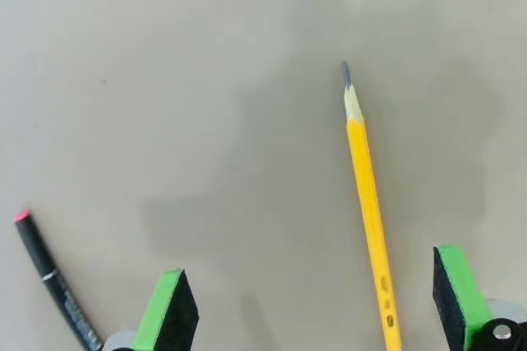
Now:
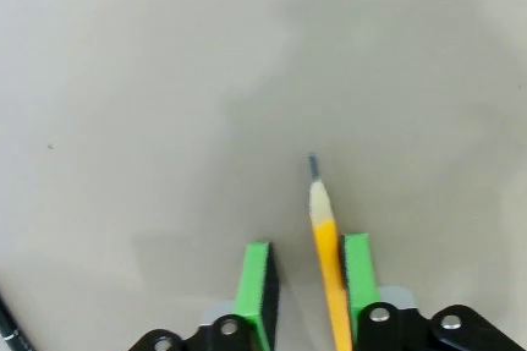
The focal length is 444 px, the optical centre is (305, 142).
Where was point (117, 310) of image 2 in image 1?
[156, 233]
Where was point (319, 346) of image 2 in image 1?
[341, 255]
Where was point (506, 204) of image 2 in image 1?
[492, 109]
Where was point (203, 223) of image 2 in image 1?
[236, 136]
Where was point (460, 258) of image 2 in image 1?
[458, 160]
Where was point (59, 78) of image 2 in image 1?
[112, 21]
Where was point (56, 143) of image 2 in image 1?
[108, 77]
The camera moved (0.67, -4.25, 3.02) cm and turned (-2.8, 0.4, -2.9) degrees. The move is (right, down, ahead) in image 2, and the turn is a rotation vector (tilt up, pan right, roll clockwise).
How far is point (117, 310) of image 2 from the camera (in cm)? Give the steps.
Same point in image 1: (156, 233)
Lens distortion: too large to triangulate
Depth ≈ 17.0 cm
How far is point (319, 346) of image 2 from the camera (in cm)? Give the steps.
Same point in image 1: (341, 255)
Lens distortion: too large to triangulate
Depth ≈ 17.2 cm
